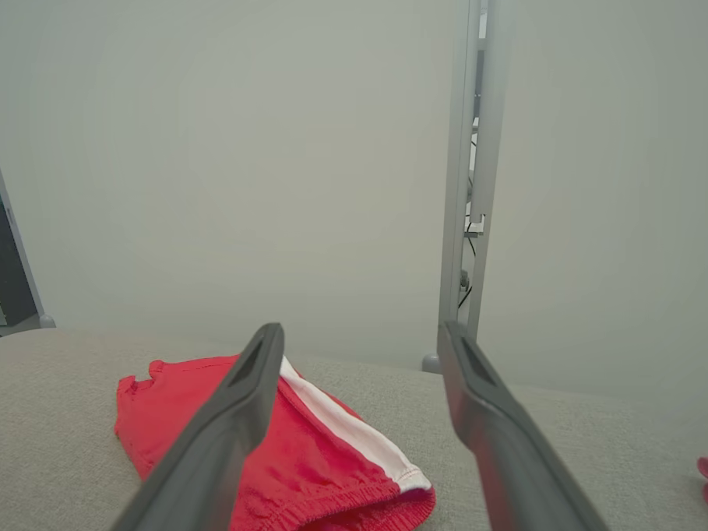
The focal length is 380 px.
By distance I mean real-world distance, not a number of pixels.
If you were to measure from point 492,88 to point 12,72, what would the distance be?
2.866ft

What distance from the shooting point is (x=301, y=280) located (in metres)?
0.725

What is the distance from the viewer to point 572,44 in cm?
55.5

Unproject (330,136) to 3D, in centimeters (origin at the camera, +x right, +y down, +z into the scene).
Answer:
(-4.0, -21.6, 66.6)

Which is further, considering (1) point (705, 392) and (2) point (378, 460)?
(1) point (705, 392)

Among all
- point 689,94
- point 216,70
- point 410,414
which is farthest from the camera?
point 216,70

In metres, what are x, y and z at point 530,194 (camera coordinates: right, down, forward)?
(0.275, -0.111, 0.608)

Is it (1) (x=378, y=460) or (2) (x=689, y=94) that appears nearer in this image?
(1) (x=378, y=460)

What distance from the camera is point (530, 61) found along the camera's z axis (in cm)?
57.6

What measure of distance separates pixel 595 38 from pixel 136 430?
0.721 meters

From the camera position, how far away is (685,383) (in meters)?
0.577

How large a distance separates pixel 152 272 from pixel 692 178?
3.108 feet

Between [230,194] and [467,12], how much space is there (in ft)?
1.592

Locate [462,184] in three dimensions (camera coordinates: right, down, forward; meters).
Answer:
(0.178, -0.133, 0.643)

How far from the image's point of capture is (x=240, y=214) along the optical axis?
2.396 feet

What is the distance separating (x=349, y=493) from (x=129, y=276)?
78.2cm

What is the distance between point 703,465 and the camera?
0.235 meters

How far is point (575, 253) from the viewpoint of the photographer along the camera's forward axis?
23.63 inches

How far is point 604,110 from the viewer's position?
55.7 cm

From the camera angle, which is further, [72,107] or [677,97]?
[72,107]

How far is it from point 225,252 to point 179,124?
242 millimetres

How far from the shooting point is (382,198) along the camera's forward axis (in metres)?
0.666

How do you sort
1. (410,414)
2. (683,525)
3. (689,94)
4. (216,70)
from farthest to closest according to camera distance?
(216,70) > (689,94) > (410,414) > (683,525)
